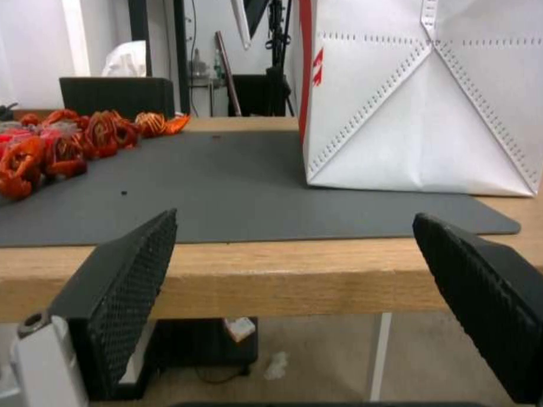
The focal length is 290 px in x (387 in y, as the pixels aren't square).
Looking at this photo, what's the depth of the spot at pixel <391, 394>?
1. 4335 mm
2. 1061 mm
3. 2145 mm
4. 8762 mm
2
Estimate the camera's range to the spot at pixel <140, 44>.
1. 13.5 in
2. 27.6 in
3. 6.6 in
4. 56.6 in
2
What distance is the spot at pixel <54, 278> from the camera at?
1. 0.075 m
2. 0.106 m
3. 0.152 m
3
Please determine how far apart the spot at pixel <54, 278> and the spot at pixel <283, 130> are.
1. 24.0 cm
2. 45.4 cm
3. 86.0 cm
2
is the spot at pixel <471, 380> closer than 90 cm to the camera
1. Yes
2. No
2
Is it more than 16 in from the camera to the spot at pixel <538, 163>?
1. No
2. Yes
1
